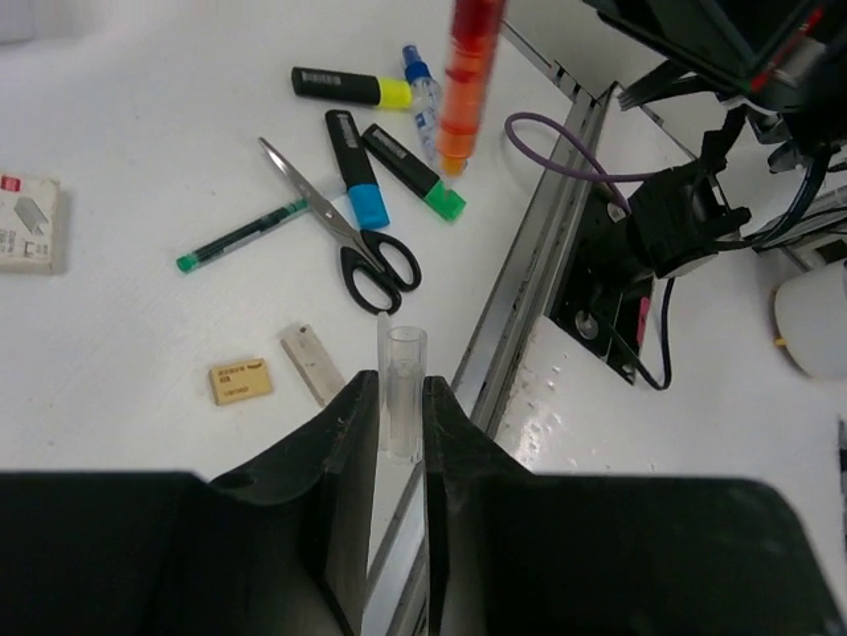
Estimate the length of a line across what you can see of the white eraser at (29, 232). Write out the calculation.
Actual span ≈ 5.5 cm
Opposite edges: (29, 176), (29, 272)
Apparent span = 272 - 176 = 96 px
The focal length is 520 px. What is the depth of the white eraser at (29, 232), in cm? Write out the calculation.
Depth = focal length · actual span / apparent span = 520 · 5.5 / 96 = 29.8 cm
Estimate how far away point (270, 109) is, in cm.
39.6
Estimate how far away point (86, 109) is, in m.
0.33
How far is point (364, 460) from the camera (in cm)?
11.0
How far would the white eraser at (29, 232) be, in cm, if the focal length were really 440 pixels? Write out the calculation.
Depth = focal length · actual span / apparent span = 440 · 5.5 / 96 = 25.2 cm
